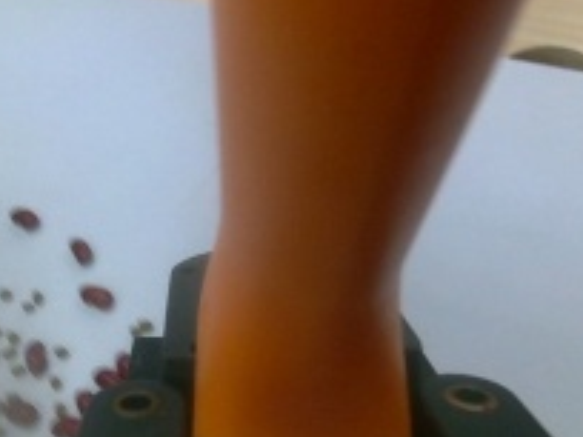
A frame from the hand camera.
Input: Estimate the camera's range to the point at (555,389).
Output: Roughly 21.5 cm.
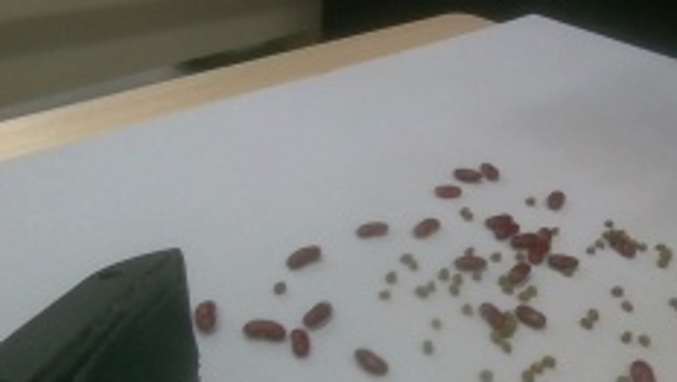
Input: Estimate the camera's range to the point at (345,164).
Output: Roughly 38.4 cm.
